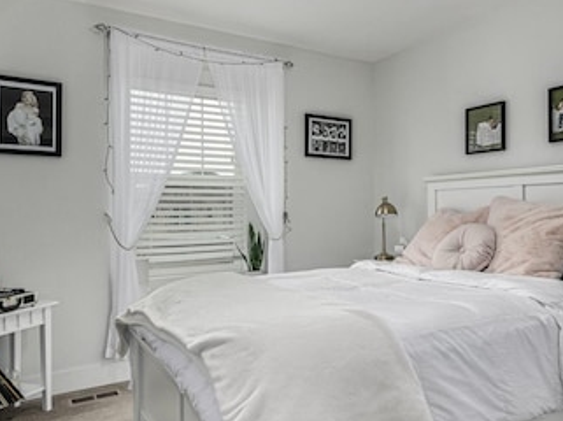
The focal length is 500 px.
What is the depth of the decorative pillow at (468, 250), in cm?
287.3
